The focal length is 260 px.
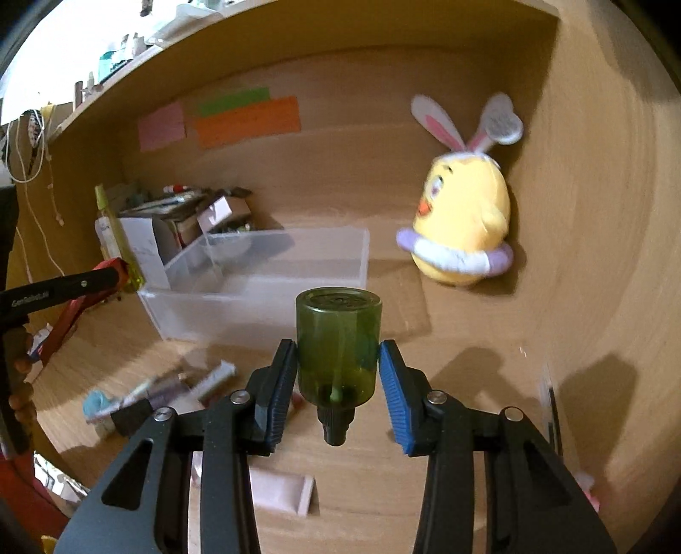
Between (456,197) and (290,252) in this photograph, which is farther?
(290,252)

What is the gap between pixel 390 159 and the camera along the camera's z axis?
1.260 feet

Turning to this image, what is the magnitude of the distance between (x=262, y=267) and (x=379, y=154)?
25.9 centimetres

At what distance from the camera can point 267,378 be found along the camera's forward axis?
0.281 feet

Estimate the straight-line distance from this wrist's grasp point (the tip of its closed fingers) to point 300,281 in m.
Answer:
0.263

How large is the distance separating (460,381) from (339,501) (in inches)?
5.94

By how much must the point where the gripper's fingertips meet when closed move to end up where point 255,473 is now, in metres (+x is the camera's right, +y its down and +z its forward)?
(-0.062, 0.107, 0.025)

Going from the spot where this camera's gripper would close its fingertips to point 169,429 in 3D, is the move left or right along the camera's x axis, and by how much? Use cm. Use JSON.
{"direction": "left", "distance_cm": 4.9}

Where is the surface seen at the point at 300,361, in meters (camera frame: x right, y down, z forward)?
(-0.016, 0.035, 0.113)

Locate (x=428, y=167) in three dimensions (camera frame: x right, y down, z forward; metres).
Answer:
(0.151, -0.188, 0.378)

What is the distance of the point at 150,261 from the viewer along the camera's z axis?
1.262 feet

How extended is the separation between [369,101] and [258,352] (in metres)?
0.388

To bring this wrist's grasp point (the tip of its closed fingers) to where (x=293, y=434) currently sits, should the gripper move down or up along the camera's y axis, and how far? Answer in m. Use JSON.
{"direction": "down", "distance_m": 0.086}

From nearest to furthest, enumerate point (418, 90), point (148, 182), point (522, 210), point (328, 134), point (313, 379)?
point (313, 379), point (522, 210), point (418, 90), point (328, 134), point (148, 182)

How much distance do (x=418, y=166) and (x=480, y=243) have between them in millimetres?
186

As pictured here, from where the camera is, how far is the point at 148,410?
169mm

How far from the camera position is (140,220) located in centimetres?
34.0

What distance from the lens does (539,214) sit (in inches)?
8.94

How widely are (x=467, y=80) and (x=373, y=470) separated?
50.1 cm

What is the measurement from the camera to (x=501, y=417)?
6.3 centimetres

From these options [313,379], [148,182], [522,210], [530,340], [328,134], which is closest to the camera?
[313,379]

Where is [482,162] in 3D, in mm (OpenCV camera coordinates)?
(175, -144, 254)

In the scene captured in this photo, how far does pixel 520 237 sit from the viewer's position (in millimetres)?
280

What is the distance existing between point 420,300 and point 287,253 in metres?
0.195

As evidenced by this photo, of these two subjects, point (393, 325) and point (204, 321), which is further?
point (393, 325)

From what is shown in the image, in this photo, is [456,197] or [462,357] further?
[456,197]

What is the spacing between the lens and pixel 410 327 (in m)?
0.285
